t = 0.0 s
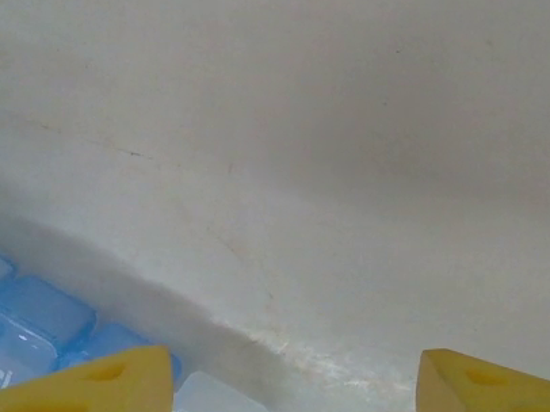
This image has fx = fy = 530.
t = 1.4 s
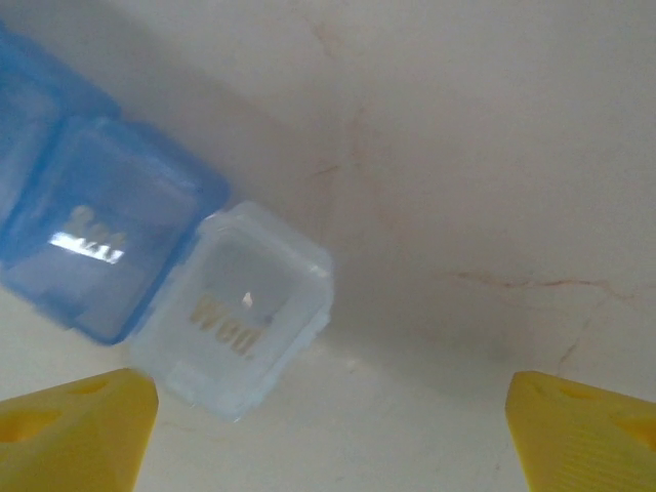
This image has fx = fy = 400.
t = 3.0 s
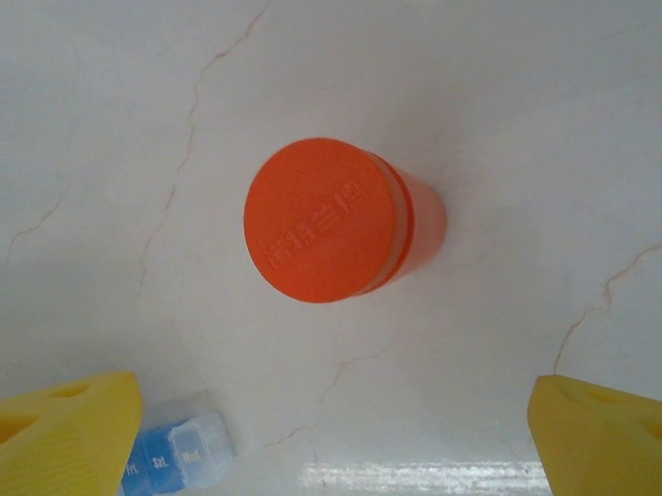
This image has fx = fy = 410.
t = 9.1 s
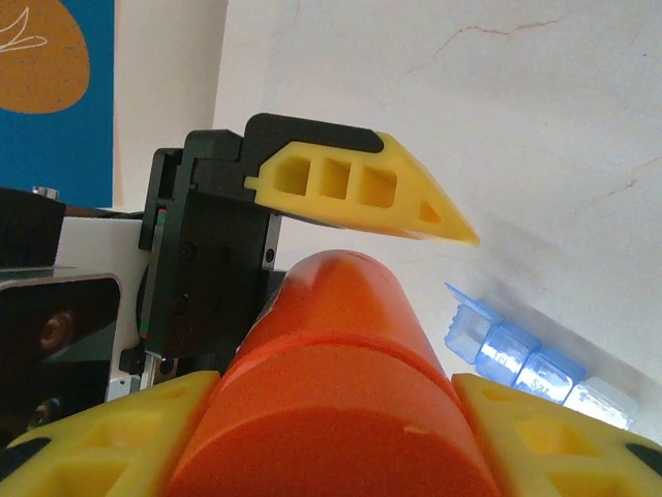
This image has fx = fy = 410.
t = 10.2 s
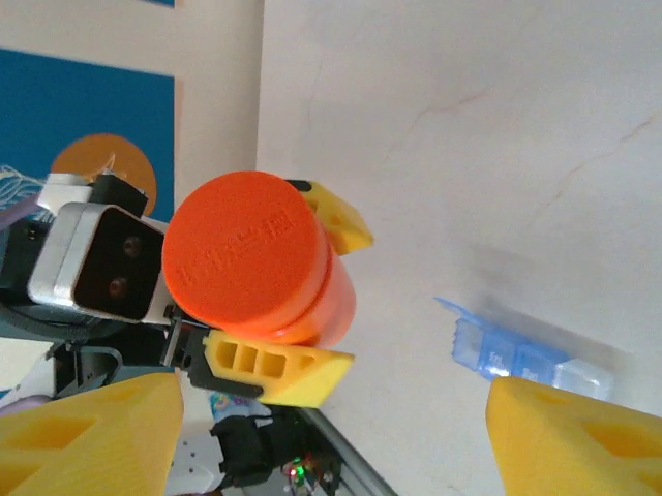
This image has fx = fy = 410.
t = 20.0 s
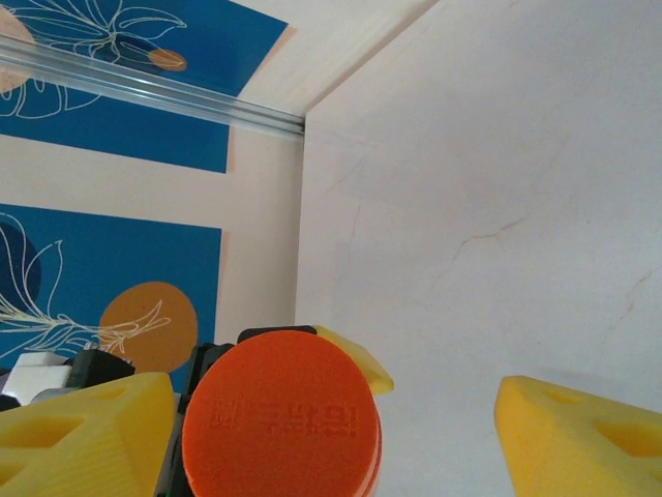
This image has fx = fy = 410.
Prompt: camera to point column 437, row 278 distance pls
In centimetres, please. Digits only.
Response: 43.7

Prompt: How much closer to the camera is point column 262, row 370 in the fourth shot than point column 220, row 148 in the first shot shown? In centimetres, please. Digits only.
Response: 7.6

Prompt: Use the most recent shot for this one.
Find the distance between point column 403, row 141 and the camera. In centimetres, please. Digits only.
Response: 51.5

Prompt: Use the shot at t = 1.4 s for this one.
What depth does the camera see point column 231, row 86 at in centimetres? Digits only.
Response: 8.6

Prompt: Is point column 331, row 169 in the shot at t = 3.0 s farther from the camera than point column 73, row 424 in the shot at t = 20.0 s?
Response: Yes

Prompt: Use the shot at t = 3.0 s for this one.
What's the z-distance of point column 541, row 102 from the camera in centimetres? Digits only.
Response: 19.2

